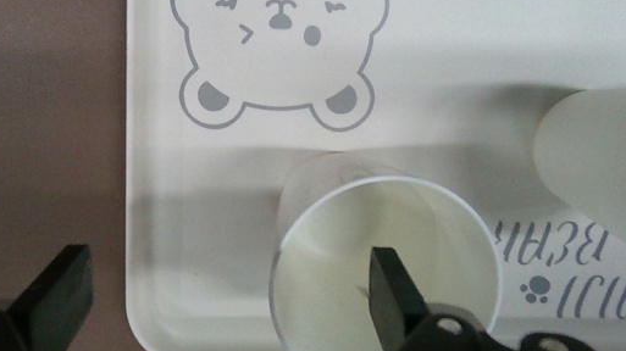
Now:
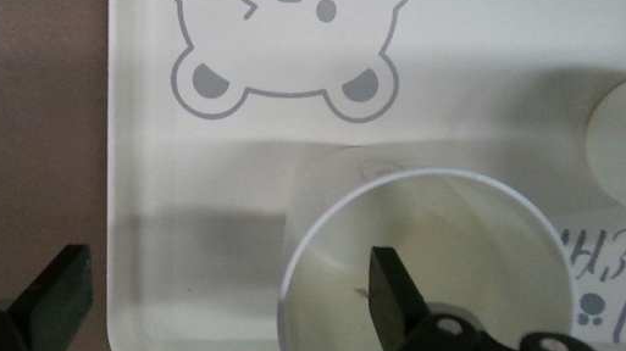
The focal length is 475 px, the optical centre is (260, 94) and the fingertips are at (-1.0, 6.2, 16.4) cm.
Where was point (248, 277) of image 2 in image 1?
[245, 263]
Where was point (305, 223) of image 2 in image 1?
[293, 216]
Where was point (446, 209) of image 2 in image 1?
[410, 207]
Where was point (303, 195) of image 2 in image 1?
[291, 193]
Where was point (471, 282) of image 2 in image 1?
[428, 269]
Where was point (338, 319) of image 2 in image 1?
[321, 298]
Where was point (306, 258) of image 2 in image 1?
[293, 246]
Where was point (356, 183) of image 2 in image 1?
[336, 184]
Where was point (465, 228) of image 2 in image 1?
[428, 222]
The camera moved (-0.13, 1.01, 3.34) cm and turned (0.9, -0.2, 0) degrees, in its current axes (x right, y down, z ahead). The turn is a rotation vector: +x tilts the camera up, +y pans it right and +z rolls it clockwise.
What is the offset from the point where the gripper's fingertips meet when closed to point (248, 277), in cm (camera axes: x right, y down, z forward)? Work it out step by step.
Same point in image 1: (245, 263)
Lens distortion: small
With the camera's turn undone = (245, 263) rotated by (-0.9, 0.2, 0) degrees = (247, 271)
Shift in y = 271 - 277 = -6 px, too small to triangulate
Depth by eye ~ 20.1 cm
Right of the camera = (x - centre x) * depth / focal length = (248 - 260) * 20.1 / 475 = -0.5 cm
Down from the camera = (y - centre y) * depth / focal length = (277 - 94) * 20.1 / 475 = 7.7 cm
Offset = (right, down, depth) - fingertips = (-0.5, 7.7, 20.1) - (-1.0, 6.2, 16.4) = (0.5, 1.5, 3.7) cm
Is that point where the fingertips would close? no
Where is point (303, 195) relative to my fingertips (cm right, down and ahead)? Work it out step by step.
Same point in image 1: (291, 193)
Lens distortion: small, but there's too little parallax to triangulate reliably
Depth by eye ~ 18.7 cm
Right of the camera = (x - centre x) * depth / focal length = (303 - 260) * 18.7 / 475 = 1.7 cm
Down from the camera = (y - centre y) * depth / focal length = (195 - 94) * 18.7 / 475 = 4.0 cm
Offset = (right, down, depth) - fingertips = (1.7, 4.0, 18.7) - (-1.0, 6.2, 16.4) = (2.7, -2.2, 2.3) cm
Is that point where the fingertips would close? no
